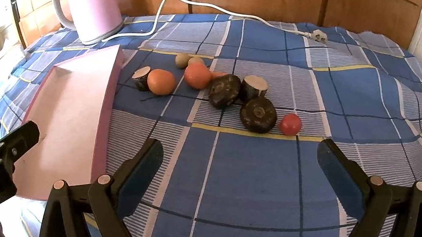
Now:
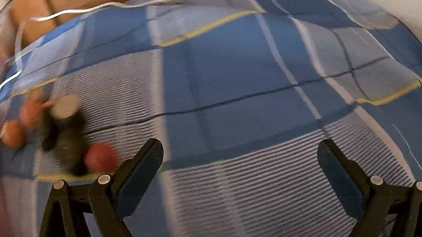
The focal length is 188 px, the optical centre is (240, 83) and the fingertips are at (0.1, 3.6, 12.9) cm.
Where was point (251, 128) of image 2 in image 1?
[370, 132]
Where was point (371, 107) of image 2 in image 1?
out of view
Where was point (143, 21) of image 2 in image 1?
[299, 46]
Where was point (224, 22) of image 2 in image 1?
[357, 68]
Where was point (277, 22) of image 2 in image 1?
[386, 78]
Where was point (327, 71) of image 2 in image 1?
[406, 116]
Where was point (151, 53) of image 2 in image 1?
[307, 71]
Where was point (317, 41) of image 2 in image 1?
[405, 97]
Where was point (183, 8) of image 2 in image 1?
[327, 48]
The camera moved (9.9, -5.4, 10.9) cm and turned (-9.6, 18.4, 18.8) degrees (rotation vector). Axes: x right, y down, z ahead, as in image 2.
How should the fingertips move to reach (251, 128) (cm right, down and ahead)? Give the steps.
In image 1: (370, 132)
Lens distortion: noticeable, but triangulation still works here
With the camera's turn undone = (370, 132) rotated by (9.6, -18.4, -18.8) degrees = (297, 67)
Shift in y = 67 - 128 = -61 px
Pixels from centre = 67 - 83 = -16 px
Depth = (focal length * move down - pixels from centre * move ahead) / shift = (188 * (-5.4) - (-16) * 10.9) / (-61) = (-1015.2 - (-174.4)) / (-61) = -840.8 / (-61) = 13.8 cm
Right of the camera = (x - centre x) * depth / focal length = (251 - 240) * 13.8 / 188 = 0.8 cm
Down from the camera = (y - centre y) * depth / focal length = (128 - 83) * 13.8 / 188 = 3.3 cm
Offset = (right, down, depth) - fingertips = (0.8, 3.3, 13.8) - (0.1, 3.6, 12.9) = (0.7, -0.3, 0.9) cm
Between the fingers? maybe
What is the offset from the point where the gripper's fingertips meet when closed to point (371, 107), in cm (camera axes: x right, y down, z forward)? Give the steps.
In image 1: out of view, so can't triangulate
Estimated depth ~ 14.3 cm
Right of the camera ~ 12.3 cm
Down from the camera ~ 2.2 cm
Offset = (right, down, depth) - fingertips = (12.3, 2.2, 14.3) - (0.1, 3.6, 12.9) = (12.2, -1.4, 1.4) cm
Between the fingers? no
